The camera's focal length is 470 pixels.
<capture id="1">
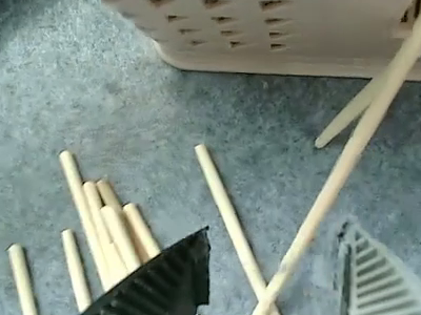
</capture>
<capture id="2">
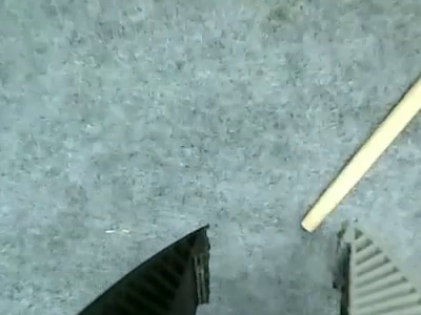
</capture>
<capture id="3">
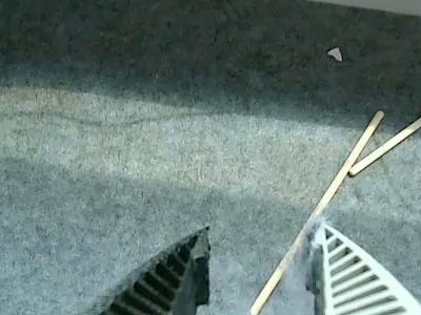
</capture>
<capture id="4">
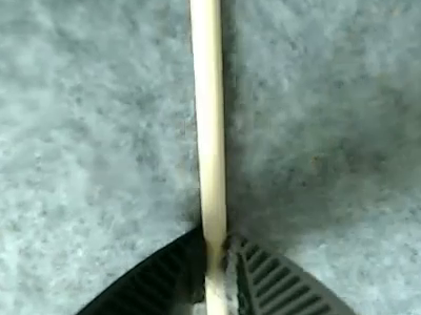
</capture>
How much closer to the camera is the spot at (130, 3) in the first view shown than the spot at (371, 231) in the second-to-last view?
6.7 inches
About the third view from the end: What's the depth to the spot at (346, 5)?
4.9 inches
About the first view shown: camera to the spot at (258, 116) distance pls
8.2 inches
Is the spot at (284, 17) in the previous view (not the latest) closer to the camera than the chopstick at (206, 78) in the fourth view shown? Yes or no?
no
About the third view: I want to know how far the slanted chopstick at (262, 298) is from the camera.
11.3 inches
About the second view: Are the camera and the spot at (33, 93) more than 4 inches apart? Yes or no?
yes
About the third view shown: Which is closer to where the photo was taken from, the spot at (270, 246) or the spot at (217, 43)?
the spot at (270, 246)
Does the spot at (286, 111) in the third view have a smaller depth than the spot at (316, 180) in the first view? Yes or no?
no
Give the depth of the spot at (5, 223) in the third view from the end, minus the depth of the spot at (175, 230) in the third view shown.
-6.1 inches
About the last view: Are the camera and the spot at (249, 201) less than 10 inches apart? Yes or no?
yes
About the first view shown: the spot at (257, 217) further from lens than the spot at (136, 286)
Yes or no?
yes
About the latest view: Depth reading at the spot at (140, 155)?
3.8 inches
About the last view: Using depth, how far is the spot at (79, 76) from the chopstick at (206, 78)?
0.9 inches
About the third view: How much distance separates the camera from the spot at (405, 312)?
3.6 inches
